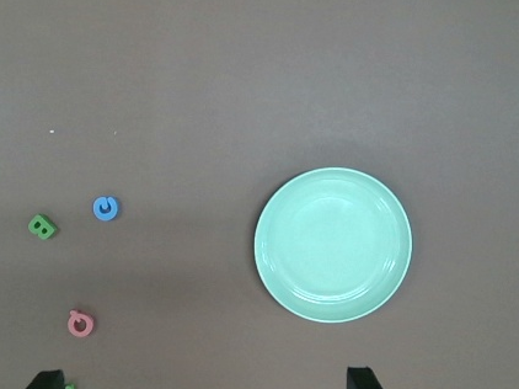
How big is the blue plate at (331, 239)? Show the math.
True size: about 19.8 cm
Opposite edges: (255, 244), (411, 244)
Size in the image = 411 - 255 = 156 px
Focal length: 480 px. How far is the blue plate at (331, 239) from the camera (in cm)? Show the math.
Depth = focal length * true size / size in the image = 480 * 19.8 / 156 = 60.9 cm
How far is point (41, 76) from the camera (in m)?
0.602
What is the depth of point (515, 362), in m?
0.631
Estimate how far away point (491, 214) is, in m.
0.610
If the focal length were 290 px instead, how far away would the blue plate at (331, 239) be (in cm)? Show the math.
Depth = focal length * true size / size in the image = 290 * 19.8 / 156 = 36.8 cm
